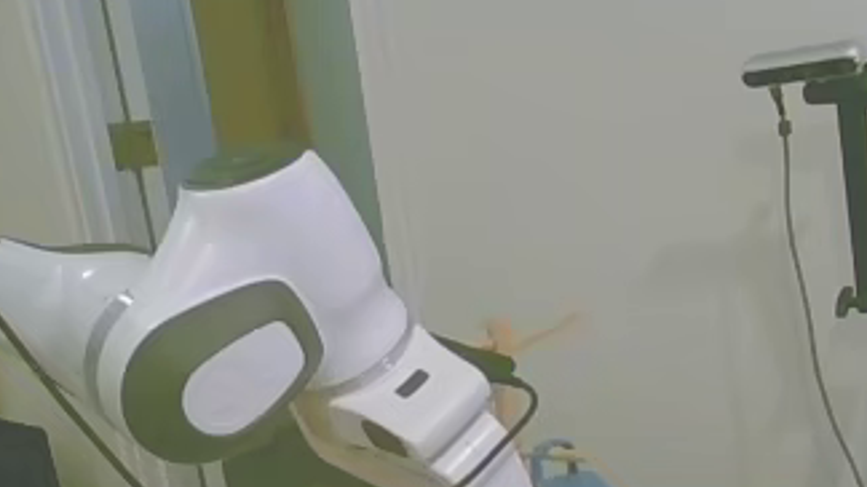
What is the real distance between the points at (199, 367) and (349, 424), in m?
0.113
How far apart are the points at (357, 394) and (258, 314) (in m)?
0.091
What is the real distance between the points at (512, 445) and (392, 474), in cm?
10.3
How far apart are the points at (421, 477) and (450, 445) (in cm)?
5.5
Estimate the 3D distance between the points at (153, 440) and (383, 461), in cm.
17.9
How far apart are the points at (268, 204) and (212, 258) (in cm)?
3.9
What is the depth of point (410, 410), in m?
0.590
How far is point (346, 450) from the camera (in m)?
0.710
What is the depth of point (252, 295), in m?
0.536
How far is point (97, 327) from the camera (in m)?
0.549
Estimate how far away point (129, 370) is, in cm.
51.6
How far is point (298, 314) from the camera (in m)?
0.551
